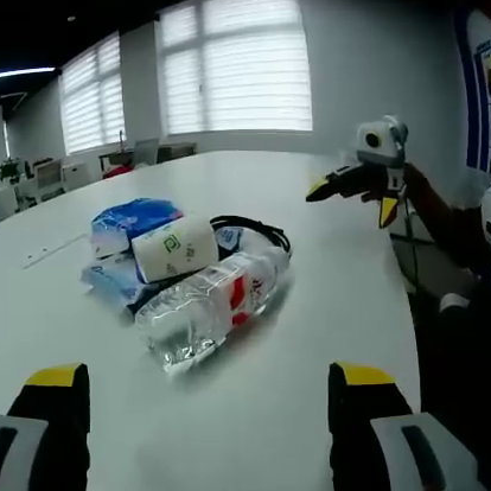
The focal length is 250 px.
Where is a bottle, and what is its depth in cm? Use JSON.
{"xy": [189, 318], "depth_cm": 18.9}
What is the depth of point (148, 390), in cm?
17.3
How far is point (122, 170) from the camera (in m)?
2.506
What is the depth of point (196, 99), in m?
2.386
